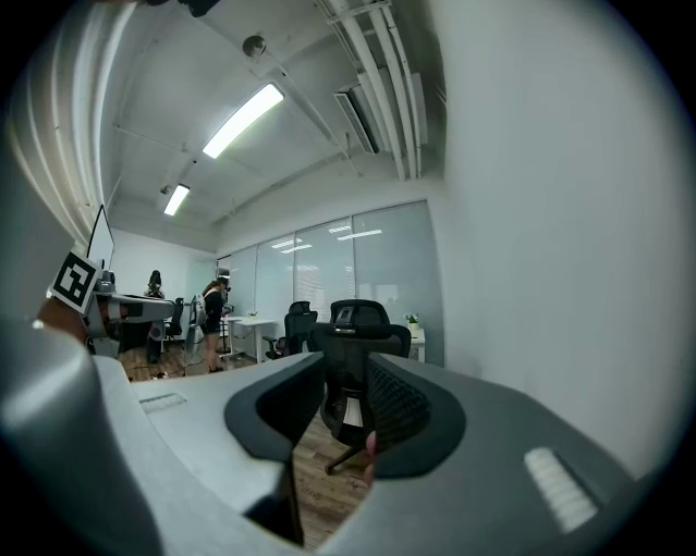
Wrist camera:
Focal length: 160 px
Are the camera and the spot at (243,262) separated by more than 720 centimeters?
No
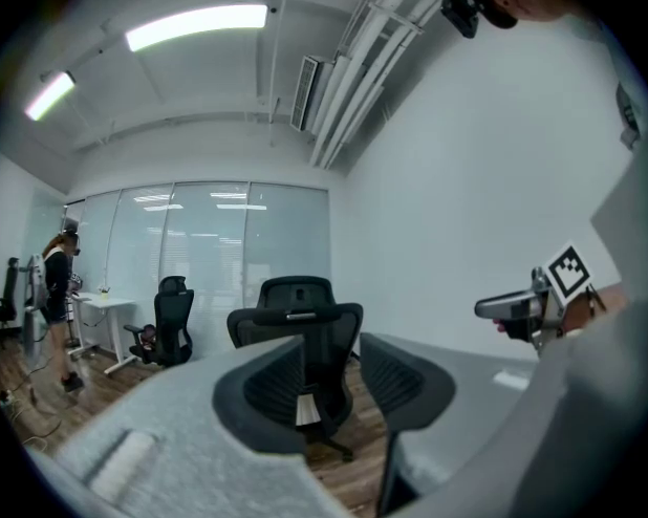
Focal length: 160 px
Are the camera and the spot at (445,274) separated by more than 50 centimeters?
Yes
